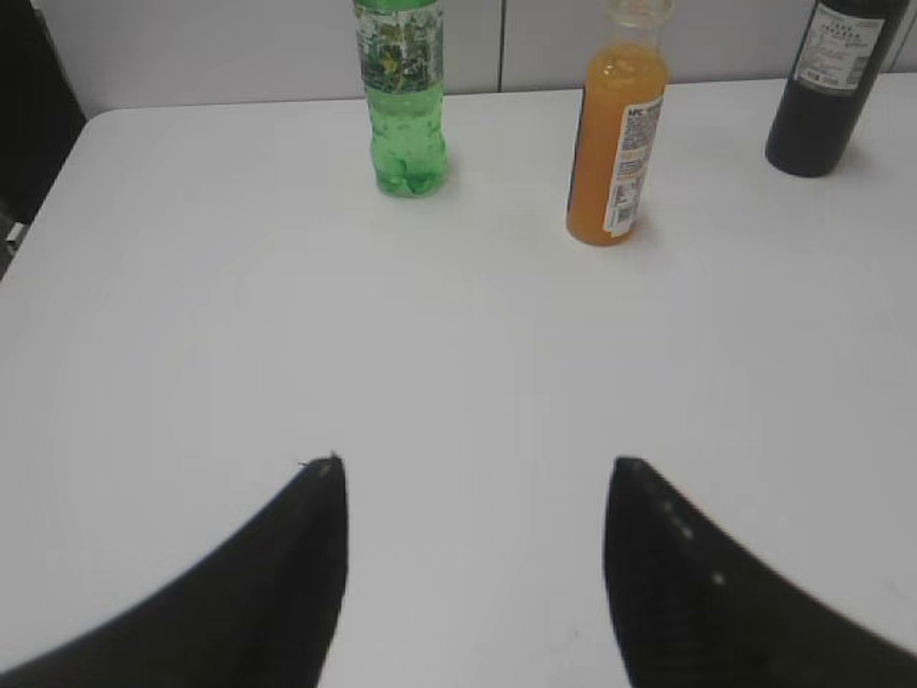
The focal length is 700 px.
(1) What is the full left/right, up/down, forward/back move of the jaws toward the juice?
Options: right by 47mm; down by 50mm; forward by 417mm | right by 47mm; up by 50mm; forward by 417mm | left by 47mm; up by 50mm; forward by 417mm | left by 47mm; down by 50mm; forward by 417mm
Solution: left by 47mm; up by 50mm; forward by 417mm
